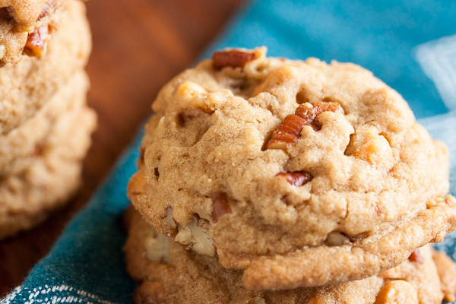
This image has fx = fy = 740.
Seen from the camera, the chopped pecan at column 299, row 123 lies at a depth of 14 cm.
